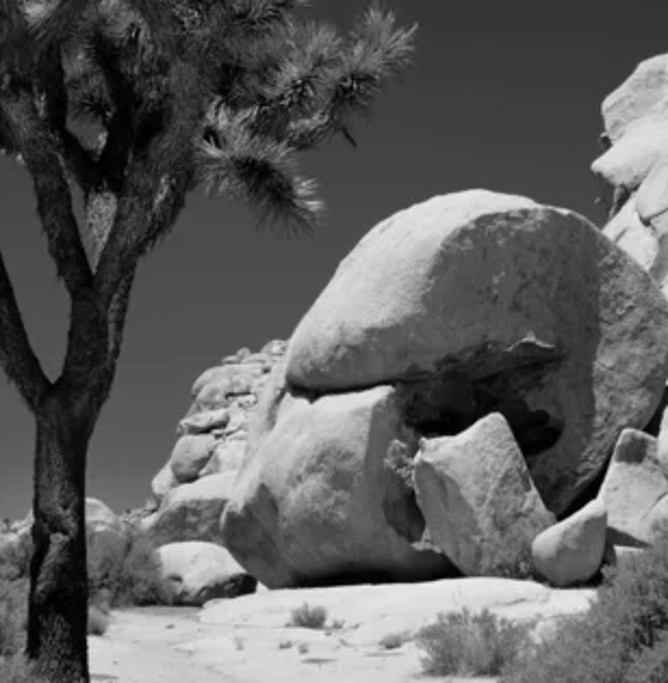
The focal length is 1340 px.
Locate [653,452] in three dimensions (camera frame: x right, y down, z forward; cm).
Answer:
(554, 191, 2331)

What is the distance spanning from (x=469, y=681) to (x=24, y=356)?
5893mm

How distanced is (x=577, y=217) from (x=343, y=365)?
17.1ft

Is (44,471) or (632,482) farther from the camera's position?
(632,482)

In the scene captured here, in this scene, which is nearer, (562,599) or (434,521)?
(562,599)

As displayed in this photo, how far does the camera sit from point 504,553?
22359mm

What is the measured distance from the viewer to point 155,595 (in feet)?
90.3

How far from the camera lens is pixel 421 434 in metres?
25.0

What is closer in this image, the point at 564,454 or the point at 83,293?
the point at 83,293

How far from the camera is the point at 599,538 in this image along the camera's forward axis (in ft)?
67.8

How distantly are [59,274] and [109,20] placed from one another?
2.99 meters

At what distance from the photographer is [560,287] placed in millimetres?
25059

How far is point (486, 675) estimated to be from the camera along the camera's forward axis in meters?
15.1

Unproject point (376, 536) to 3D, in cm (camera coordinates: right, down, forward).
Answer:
(75, 343, 2382)

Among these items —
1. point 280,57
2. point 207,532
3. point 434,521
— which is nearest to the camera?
point 280,57

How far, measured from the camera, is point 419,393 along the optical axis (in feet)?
82.0

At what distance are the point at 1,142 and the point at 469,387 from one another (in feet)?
41.6

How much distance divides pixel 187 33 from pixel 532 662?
710cm

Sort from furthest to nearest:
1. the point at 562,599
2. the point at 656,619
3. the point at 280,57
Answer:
the point at 562,599 > the point at 280,57 > the point at 656,619

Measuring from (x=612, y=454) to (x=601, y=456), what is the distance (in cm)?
25

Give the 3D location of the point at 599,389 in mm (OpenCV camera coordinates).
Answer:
(4999, 892, 25237)

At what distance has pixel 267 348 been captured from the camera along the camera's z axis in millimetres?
55451

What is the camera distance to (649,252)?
32702 mm
